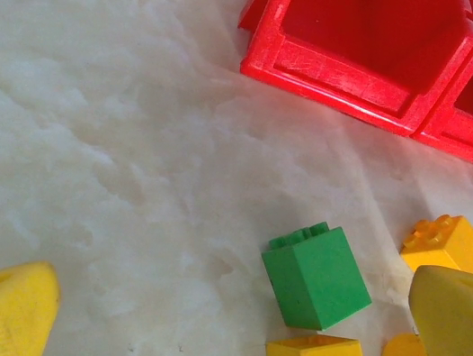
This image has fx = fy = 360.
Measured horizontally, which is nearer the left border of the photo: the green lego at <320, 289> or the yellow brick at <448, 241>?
the green lego
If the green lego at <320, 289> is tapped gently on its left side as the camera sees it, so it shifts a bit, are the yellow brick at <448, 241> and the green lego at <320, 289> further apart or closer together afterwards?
closer together
